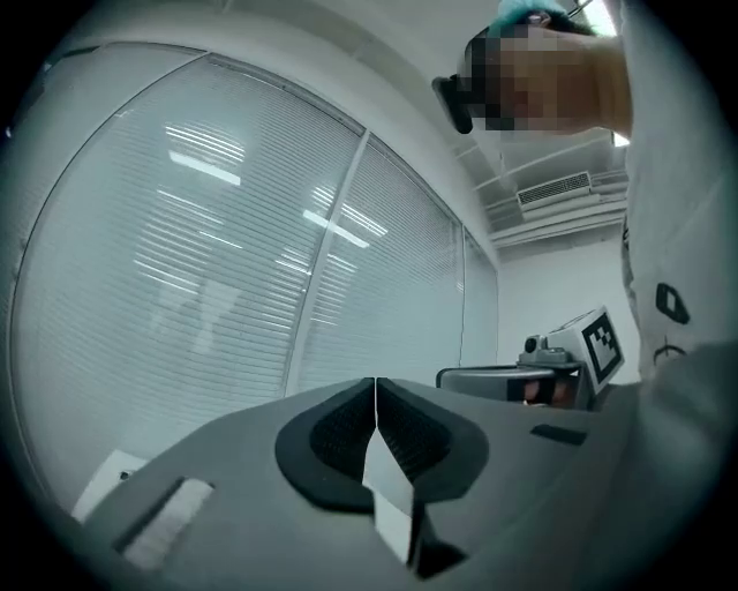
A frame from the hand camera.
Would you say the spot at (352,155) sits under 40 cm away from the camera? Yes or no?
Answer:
No
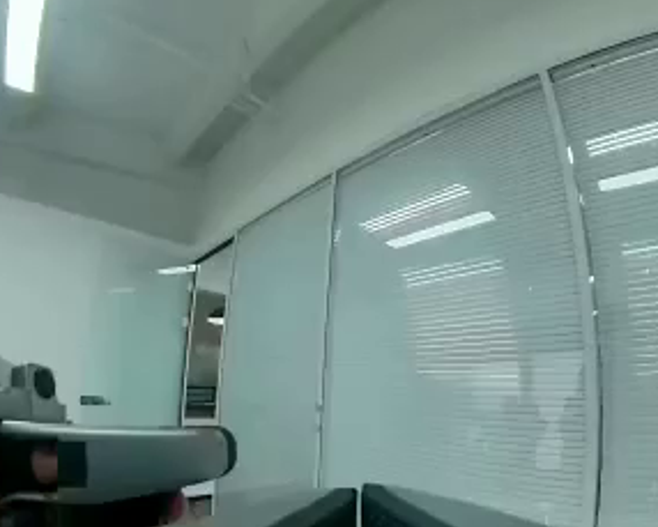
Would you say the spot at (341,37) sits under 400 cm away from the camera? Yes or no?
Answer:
Yes
